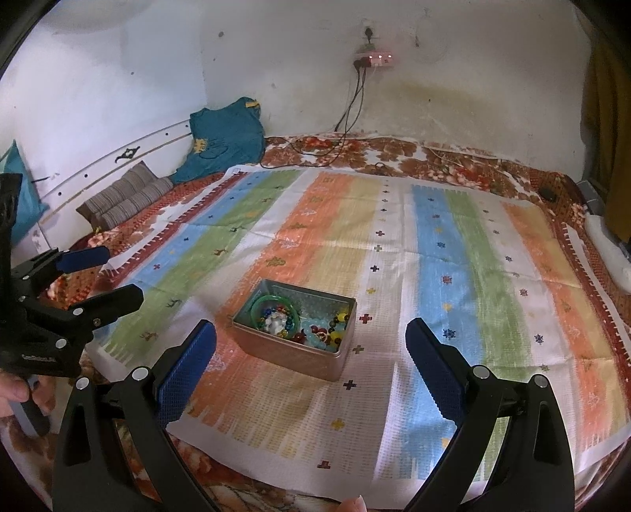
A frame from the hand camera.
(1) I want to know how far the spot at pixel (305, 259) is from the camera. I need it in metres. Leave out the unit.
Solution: 0.479
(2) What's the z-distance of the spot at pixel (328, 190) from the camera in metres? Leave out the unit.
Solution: 0.709
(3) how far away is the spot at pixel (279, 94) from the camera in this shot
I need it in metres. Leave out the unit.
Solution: 1.021
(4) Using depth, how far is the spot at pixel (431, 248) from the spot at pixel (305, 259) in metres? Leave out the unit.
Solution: 0.268
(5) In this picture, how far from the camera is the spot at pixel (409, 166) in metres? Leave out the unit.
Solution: 0.841
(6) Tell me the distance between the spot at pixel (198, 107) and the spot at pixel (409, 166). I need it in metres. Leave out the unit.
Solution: 1.193
